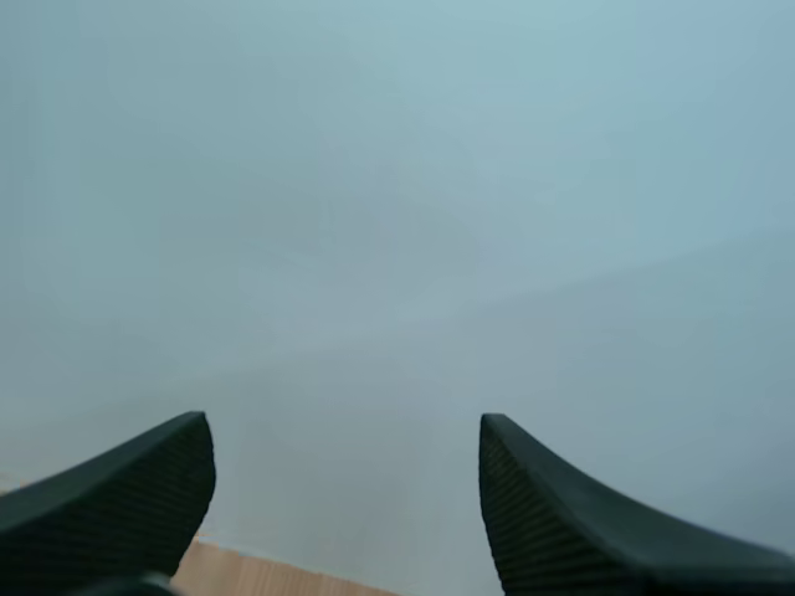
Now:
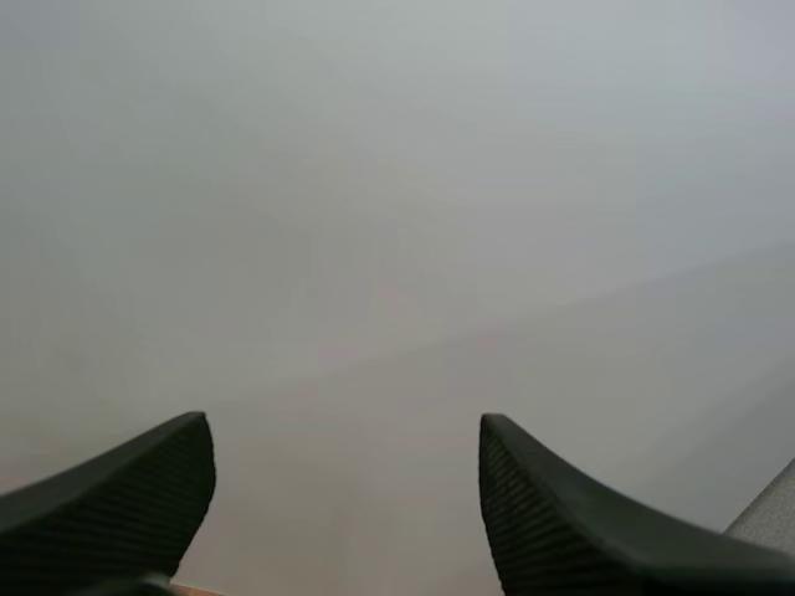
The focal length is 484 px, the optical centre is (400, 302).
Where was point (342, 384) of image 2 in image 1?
[409, 348]
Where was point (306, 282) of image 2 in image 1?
[364, 222]
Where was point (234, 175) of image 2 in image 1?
[269, 82]
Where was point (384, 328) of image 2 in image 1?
[462, 280]
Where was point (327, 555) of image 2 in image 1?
[391, 532]
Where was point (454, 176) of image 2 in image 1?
[565, 69]
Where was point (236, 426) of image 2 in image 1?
[287, 393]
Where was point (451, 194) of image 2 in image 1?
[560, 95]
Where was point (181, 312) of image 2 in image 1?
[218, 261]
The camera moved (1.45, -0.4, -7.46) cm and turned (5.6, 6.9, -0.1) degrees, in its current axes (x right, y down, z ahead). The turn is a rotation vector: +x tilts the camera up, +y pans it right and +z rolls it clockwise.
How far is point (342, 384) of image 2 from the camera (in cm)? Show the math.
Match in image 1: (409, 348)
Lens distortion: small
Corrected for the turn = (409, 348) rotated by (-5.6, -6.9, 0.1) degrees = (350, 397)
Shift in y = 397 - 384 = 13 px
Pixels from centre = 397 - 302 = 95 px
Depth = (focal length * move down - pixels from centre * move ahead) / shift = (484 * (-0.4) - 95 * (-7.46)) / 13 = (-193.6 - (-708.7)) / 13 = 515.1 / 13 = 39.6 cm
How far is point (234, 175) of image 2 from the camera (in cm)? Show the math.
Match in image 1: (269, 82)
Lens distortion: small
Corrected for the turn = (269, 82) rotated by (-5.6, -6.9, 0.1) degrees = (211, 129)
Shift in y = 129 - 175 = -46 px
Pixels from centre = 129 - 302 = -173 px
Depth = (focal length * move down - pixels from centre * move ahead) / shift = (484 * (-0.4) - (-173) * (-7.46)) / (-46) = (-193.6 - 1290.58) / (-46) = -1484.18 / (-46) = 32.3 cm
